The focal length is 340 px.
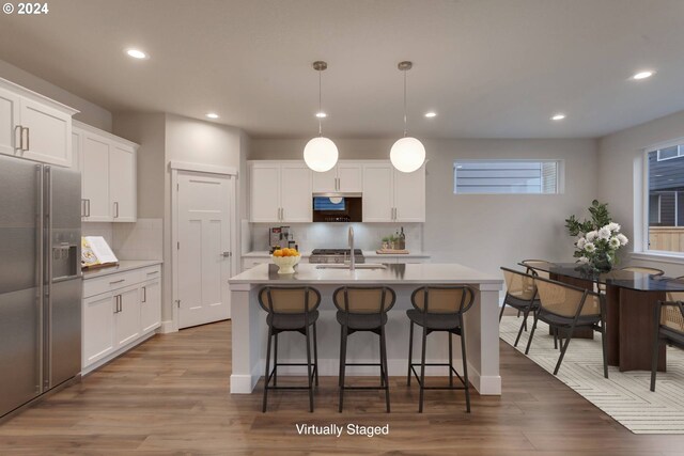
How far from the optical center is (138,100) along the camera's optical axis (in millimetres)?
4031

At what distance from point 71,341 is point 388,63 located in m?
3.69

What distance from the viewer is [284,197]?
5.45 metres

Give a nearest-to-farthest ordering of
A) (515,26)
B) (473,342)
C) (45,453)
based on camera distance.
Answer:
(45,453), (515,26), (473,342)

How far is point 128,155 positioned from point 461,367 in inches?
178

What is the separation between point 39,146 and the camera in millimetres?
2672

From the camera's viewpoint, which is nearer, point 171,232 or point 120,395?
point 120,395

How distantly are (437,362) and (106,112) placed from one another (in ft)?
16.3

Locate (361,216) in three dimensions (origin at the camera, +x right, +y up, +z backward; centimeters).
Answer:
(32, 19, -543)

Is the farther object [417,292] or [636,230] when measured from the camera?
[636,230]

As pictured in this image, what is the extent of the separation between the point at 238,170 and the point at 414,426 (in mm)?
4164

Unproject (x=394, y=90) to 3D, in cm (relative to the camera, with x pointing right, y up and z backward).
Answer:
(58, 151, -372)

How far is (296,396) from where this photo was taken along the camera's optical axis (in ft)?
9.09

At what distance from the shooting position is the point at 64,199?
2.83 metres

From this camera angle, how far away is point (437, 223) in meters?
5.87

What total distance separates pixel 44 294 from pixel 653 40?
17.0 feet

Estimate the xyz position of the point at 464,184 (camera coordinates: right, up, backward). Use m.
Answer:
(2.14, 0.77, -5.95)

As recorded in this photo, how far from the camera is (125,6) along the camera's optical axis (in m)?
2.29

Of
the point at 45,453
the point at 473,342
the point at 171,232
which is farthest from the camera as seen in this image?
the point at 171,232

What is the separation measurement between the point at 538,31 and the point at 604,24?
44 centimetres

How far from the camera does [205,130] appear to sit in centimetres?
483

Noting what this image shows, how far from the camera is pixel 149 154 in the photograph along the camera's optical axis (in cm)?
448
